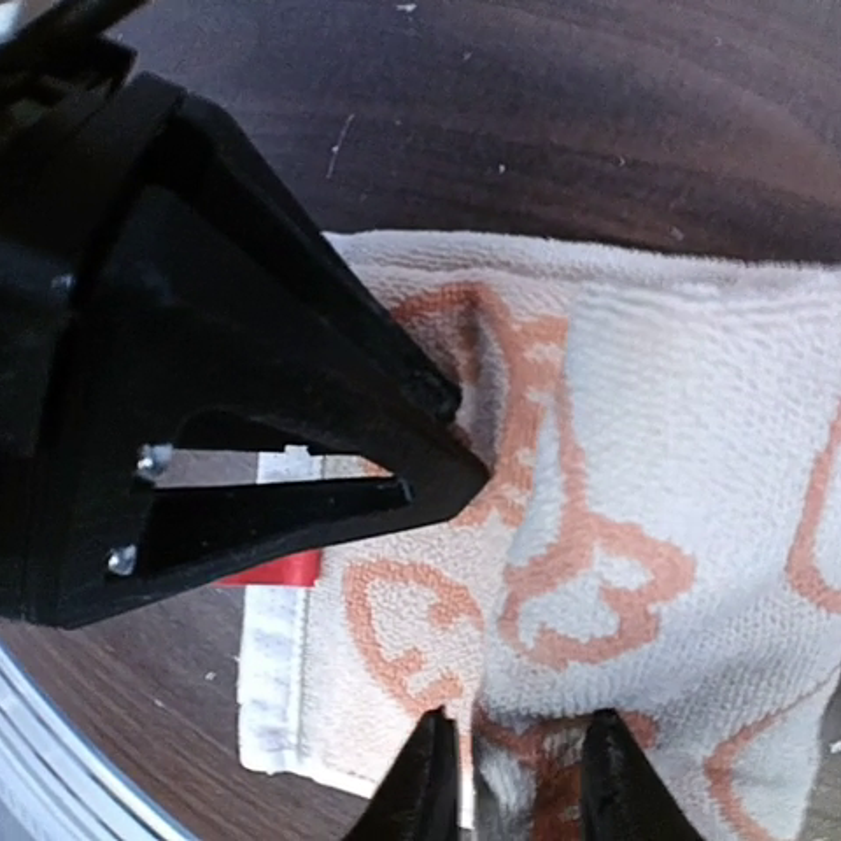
### You're looking through the wrist camera. How would you move to aim straight at the towel seen at (659, 561)?
24 mm to the right and 25 mm up.

### How much reach is still needed along the approach axis to get level with the towel seen at (659, 561)?
17 mm.

